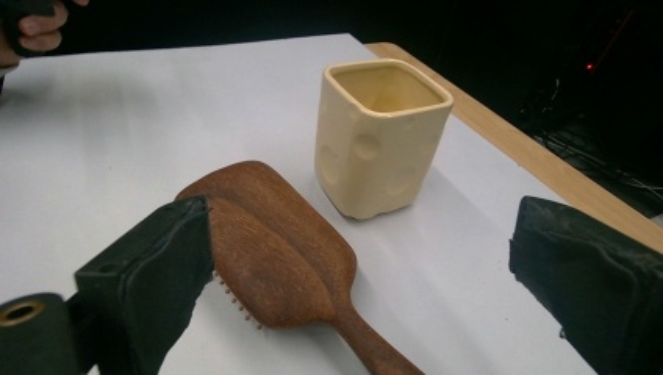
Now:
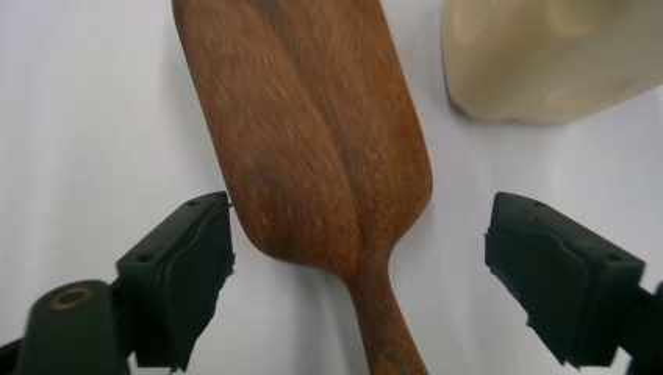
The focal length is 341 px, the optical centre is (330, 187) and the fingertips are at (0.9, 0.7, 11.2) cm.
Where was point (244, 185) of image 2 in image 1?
[248, 287]
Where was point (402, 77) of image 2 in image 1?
[311, 206]
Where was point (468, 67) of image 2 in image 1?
[342, 194]
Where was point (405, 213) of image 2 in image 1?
[346, 269]
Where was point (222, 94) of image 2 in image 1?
[219, 244]
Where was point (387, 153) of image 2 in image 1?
[321, 241]
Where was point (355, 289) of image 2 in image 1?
[339, 323]
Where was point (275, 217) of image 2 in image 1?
[274, 297]
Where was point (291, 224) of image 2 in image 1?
[285, 297]
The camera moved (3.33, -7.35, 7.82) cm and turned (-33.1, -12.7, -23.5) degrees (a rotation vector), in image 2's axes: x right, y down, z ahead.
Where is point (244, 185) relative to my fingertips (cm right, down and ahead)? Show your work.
Match in image 1: (248, 287)
Lens distortion: small
Corrected for the turn = (248, 287) rotated by (33.1, 12.7, 23.5) degrees = (333, 63)
Parallax in y = 63 - 185 = -122 px
Pixels from centre = 63 - 187 = -124 px
Depth = (focal length * move down - pixels from centre * move ahead) / parallax = (341 * (-7.35) - (-124) * 7.82) / (-122) = (-2506.35 - (-969.68)) / (-122) = -1536.67 / (-122) = 12.6 cm
Right of the camera = (x - centre x) * depth / focal length = (244 - 330) * 12.6 / 341 = -3.2 cm
Down from the camera = (y - centre y) * depth / focal length = (185 - 187) * 12.6 / 341 = -0.1 cm
Offset = (right, down, depth) - fingertips = (-3.2, -0.1, 12.6) - (0.9, 0.7, 11.2) = (-4.1, -0.8, 1.4) cm
Between the fingers? no
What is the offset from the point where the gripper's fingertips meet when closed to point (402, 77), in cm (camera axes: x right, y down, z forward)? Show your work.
Match in image 1: (311, 206)
Lens distortion: small
Corrected for the turn = (311, 206) rotated by (33.1, 12.7, 23.5) degrees = (429, 1)
Parallax in y = 1 - 77 = -76 px
Pixels from centre = 1 - 187 = -186 px
Depth = (focal length * move down - pixels from centre * move ahead) / parallax = (341 * (-7.35) - (-186) * 7.82) / (-76) = (-2506.35 - (-1454.52)) / (-76) = -1051.83 / (-76) = 13.8 cm
Right of the camera = (x - centre x) * depth / focal length = (402 - 330) * 13.8 / 341 = 2.9 cm
Down from the camera = (y - centre y) * depth / focal length = (77 - 187) * 13.8 / 341 = -4.5 cm
Offset = (right, down, depth) - fingertips = (2.9, -4.5, 13.8) - (0.9, 0.7, 11.2) = (2.0, -5.2, 2.6) cm
Between the fingers? no
